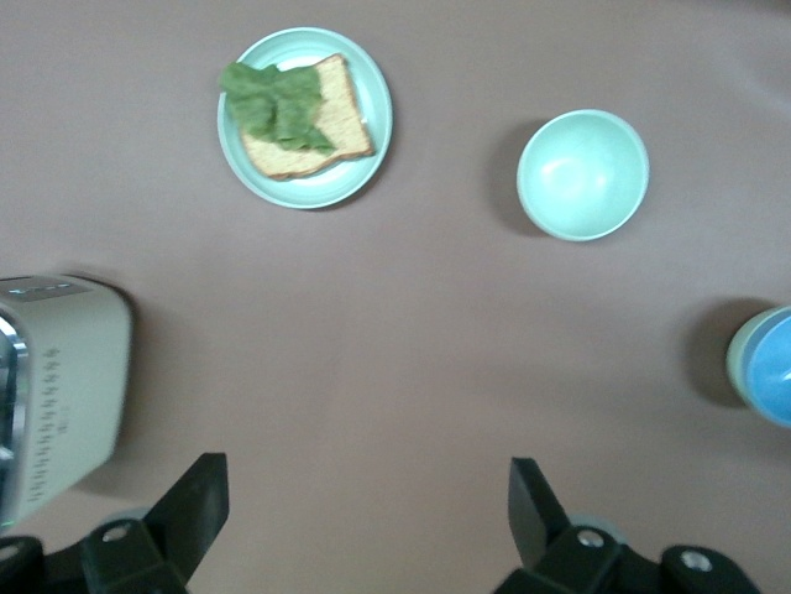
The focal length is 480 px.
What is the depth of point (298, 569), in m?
0.65
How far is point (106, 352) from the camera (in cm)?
55.9
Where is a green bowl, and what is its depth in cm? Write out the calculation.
Position in the image: (737, 360)
Edges: (758, 314), (758, 412)
Size in pixels = 412 - 314 = 98 px
Physical size: about 10.6 cm
Depth = focal length * physical size / size in pixels = 480 * 10.6 / 98 = 51.9 cm
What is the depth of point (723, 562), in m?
0.10
